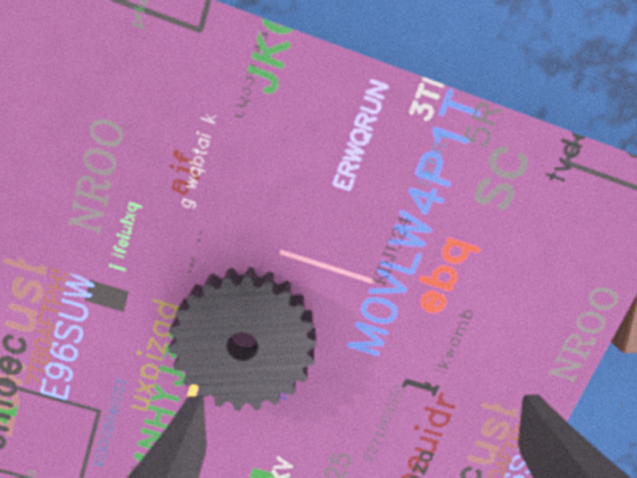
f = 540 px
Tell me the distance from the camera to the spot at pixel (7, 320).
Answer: 6.4 inches
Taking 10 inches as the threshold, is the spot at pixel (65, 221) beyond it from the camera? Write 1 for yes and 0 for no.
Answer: 0
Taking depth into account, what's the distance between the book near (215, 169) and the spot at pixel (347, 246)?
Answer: 1.7 inches
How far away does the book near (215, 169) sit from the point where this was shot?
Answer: 5.9 inches
